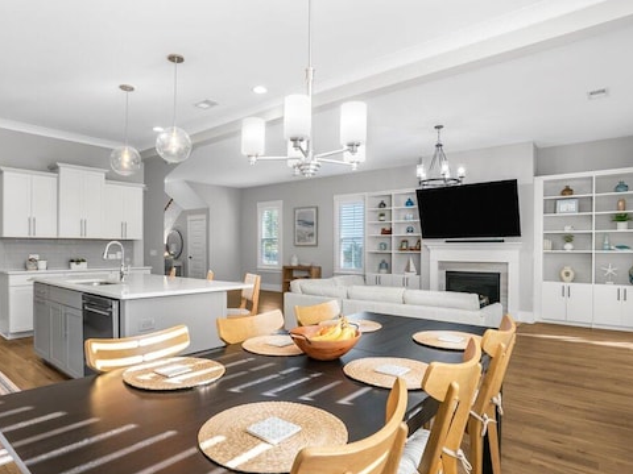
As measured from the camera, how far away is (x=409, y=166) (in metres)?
8.42

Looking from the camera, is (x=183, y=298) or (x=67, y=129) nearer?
(x=183, y=298)

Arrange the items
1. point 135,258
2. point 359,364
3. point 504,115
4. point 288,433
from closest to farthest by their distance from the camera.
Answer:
point 288,433 < point 359,364 < point 504,115 < point 135,258

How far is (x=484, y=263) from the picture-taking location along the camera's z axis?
7.30 meters

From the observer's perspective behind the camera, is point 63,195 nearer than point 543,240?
Yes

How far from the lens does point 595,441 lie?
270 cm

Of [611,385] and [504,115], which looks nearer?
[611,385]

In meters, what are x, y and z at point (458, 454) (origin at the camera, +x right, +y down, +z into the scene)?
(0.53, 0.83, 1.58)

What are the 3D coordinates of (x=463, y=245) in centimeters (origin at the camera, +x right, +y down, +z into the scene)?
(254, 16, 743)

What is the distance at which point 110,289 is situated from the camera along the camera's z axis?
317cm

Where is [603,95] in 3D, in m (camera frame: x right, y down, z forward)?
(3.08, -1.52, 4.74)

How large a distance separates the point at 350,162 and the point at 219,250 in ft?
27.9

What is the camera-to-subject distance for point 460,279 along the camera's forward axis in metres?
7.59

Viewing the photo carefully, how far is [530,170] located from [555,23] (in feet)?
13.9

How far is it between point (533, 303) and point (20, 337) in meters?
7.44

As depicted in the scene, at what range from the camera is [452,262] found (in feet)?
25.0

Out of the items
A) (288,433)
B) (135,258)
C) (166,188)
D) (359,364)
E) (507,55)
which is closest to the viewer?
(288,433)

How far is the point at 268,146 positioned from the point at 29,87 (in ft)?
10.9

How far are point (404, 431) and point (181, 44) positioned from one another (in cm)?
348

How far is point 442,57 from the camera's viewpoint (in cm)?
344

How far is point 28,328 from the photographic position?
5.02m

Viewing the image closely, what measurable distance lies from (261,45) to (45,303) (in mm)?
3188

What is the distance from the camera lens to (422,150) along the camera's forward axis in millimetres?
7259
